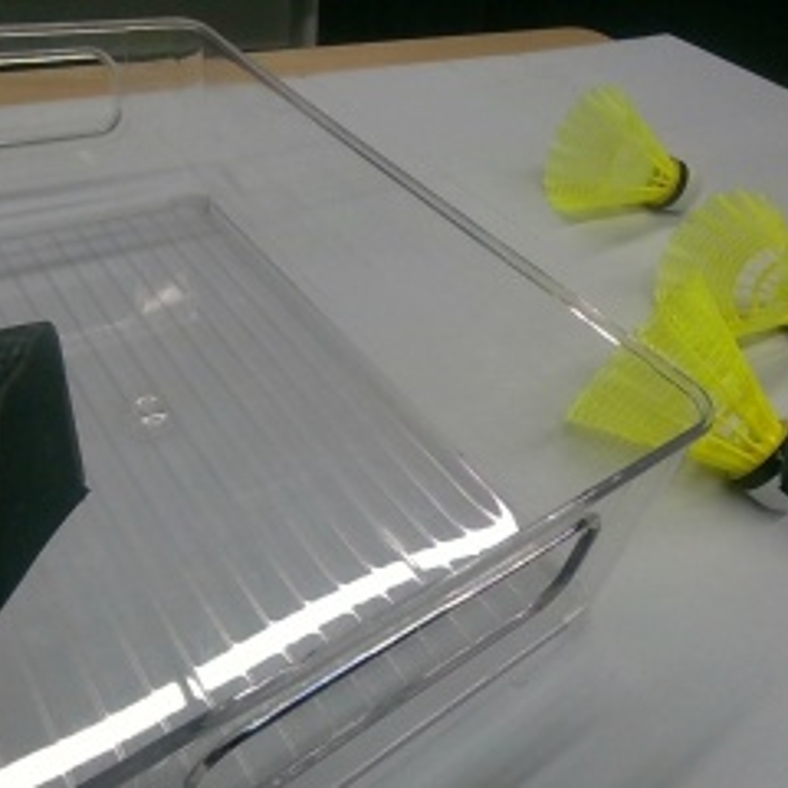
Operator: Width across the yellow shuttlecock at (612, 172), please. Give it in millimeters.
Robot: 60 mm.
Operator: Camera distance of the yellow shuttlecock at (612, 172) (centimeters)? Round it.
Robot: 37 cm.
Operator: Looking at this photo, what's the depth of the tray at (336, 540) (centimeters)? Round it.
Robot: 20 cm.
